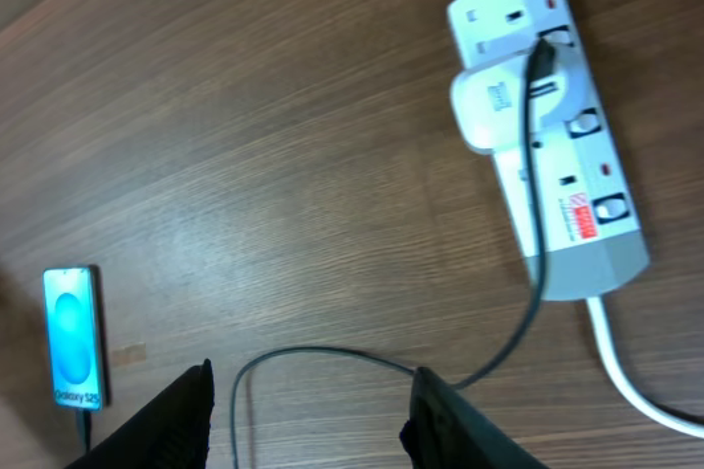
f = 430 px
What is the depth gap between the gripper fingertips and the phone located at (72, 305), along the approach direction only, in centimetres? That'd be 28.6 centimetres.
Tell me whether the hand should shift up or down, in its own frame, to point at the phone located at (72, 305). Go down.
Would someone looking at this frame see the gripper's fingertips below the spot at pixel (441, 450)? No.
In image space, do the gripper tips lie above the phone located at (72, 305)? No.
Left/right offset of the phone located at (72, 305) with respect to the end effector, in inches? Looks like 9.5 inches left.
